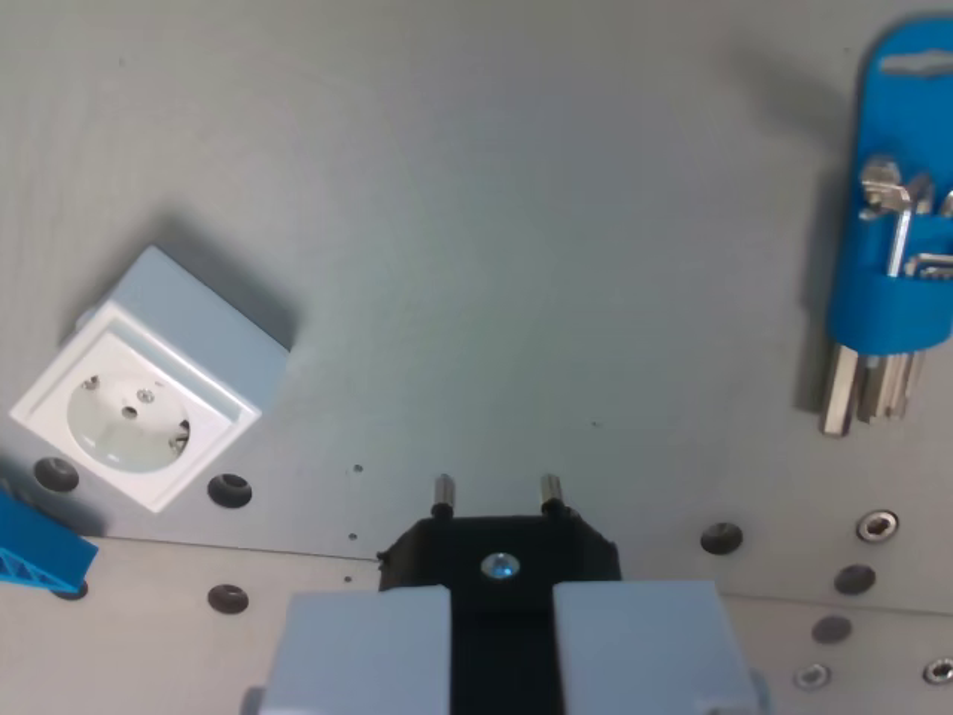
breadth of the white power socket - 0.059 meters
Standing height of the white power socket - 0.051 meters
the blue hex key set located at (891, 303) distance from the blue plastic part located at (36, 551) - 0.332 meters
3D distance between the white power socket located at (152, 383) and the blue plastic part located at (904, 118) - 0.264 meters
